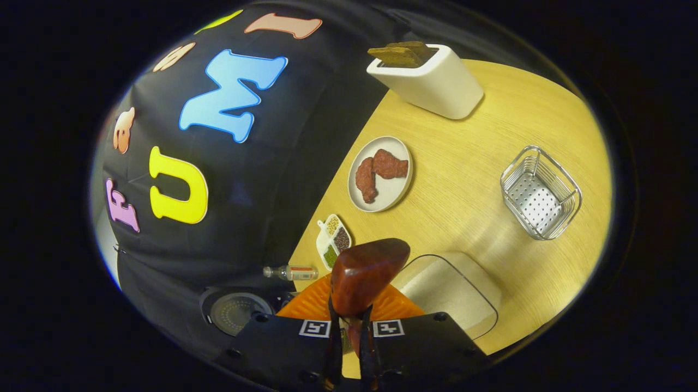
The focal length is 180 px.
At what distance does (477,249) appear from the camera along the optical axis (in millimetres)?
215

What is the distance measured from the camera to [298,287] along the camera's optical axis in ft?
2.26

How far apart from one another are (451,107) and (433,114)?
0.386 ft

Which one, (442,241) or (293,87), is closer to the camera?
(442,241)

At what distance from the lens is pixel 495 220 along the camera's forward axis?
0.656ft

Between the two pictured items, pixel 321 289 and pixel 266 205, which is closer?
pixel 321 289

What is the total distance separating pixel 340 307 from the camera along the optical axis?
0.08m

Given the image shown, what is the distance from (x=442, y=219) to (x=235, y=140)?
2.020ft

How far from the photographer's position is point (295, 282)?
71.7 centimetres

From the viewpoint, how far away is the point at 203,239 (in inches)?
21.25

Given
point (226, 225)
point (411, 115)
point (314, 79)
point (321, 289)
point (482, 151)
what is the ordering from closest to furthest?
point (321, 289), point (482, 151), point (411, 115), point (314, 79), point (226, 225)

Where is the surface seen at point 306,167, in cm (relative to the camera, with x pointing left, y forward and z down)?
(15.5, 60.3, -13.4)

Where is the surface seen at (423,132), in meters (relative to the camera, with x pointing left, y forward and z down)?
(-0.168, 0.347, -0.178)

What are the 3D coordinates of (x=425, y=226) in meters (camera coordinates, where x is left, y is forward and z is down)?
(-0.143, 0.309, 0.057)

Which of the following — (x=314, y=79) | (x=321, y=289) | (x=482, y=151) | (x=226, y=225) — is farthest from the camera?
(x=226, y=225)

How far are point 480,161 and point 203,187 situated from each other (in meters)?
0.78

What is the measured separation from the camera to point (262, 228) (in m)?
0.66

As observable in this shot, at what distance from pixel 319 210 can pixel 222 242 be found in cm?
47.0

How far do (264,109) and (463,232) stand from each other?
0.63m

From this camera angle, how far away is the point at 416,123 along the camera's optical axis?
0.37m

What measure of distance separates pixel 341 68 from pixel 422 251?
65.6 cm

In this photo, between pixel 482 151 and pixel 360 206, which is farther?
pixel 360 206

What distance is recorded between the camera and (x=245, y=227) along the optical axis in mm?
619
